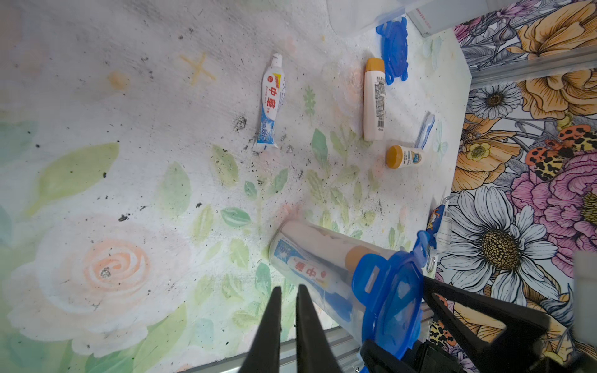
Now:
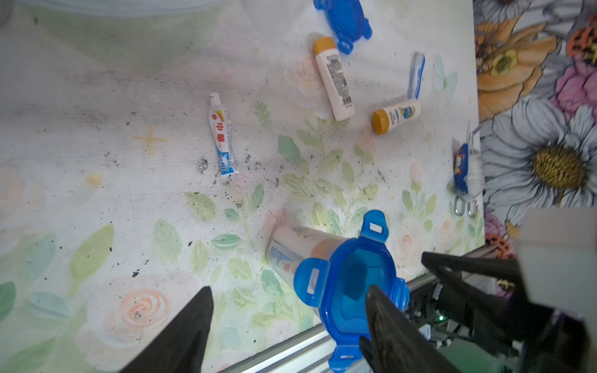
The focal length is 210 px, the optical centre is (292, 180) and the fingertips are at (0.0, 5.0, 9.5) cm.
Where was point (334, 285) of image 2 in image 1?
[387, 292]
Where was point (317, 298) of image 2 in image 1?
[371, 299]
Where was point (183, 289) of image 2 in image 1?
[172, 257]
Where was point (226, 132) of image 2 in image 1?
[278, 99]
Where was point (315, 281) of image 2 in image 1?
[374, 280]
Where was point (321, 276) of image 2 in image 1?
[380, 277]
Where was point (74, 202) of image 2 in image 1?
[80, 95]
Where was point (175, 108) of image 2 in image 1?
[235, 49]
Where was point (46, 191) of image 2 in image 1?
[48, 63]
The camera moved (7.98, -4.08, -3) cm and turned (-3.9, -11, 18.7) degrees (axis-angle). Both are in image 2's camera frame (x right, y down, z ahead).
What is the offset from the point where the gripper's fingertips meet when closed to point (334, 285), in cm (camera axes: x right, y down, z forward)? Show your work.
Same point in image 1: (387, 292)
Lens distortion: small
Corrected for the turn = (387, 292) rotated by (3.9, 11, -18.7) degrees = (470, 241)
Parallax in x = 470 - 334 = 136 px
Pixels from centre = 470 - 292 = 178 px
Depth = (focal length · move right - pixels from centre · move ahead) / parallax = (210 · 7.98 - 178 · (-3)) / 136 = (1675.8 - (-534)) / 136 = 2209.8 / 136 = 16.2 cm
Right of the camera ≈ 3.3 cm
Down from the camera ≈ 7.6 cm
Offset = (right, down, depth) - fingertips = (3.3, 7.6, 16.2) - (0.0, 5.0, 9.5) = (3.3, 2.6, 6.7) cm
Would the fingertips close on that exact spot? no
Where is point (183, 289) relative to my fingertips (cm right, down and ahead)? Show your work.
Same point in image 1: (172, 257)
Lens distortion: small
Corrected for the turn = (172, 257) rotated by (3.9, 11, -18.7) degrees = (247, 261)
Parallax in x = 247 - 183 = 64 px
Pixels from centre = 247 - 292 = -45 px
Depth = (focal length · move right - pixels from centre · move ahead) / parallax = (210 · 7.98 - (-45) · (-3)) / 64 = (1675.8 - 135) / 64 = 1540.8 / 64 = 24.1 cm
Right of the camera ≈ -12.5 cm
Down from the camera ≈ 11.7 cm
Offset = (right, down, depth) - fingertips = (-12.5, 11.7, 24.1) - (0.0, 5.0, 9.5) = (-12.5, 6.7, 14.6) cm
Would the fingertips close on that exact spot? no
